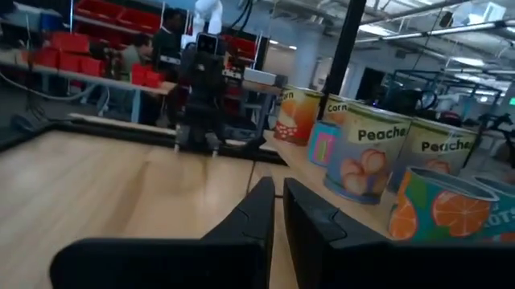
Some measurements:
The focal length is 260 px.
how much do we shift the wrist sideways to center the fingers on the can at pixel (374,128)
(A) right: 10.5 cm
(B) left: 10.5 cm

A

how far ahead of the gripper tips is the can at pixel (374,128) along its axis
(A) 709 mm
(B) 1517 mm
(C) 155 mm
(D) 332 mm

C

